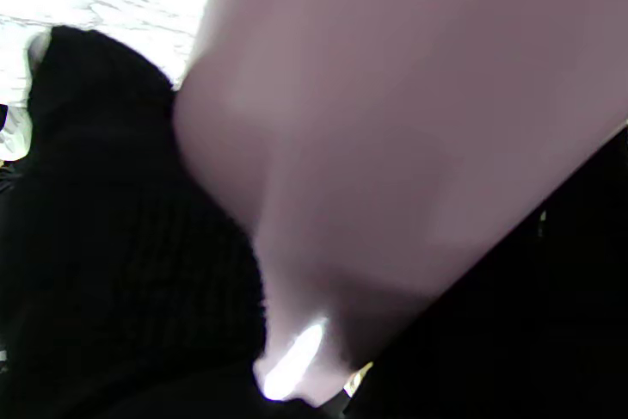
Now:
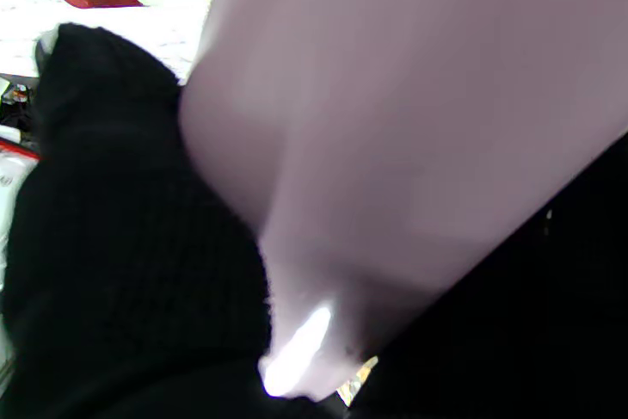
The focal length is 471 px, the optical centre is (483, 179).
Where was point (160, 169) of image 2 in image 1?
on the gripper
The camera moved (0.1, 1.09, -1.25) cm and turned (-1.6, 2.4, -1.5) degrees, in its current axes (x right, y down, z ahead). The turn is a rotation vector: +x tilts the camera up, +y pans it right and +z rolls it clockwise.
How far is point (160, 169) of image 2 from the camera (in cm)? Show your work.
Match in image 1: it moves with the camera, so can't triangulate
Depth ≈ 6.5 cm
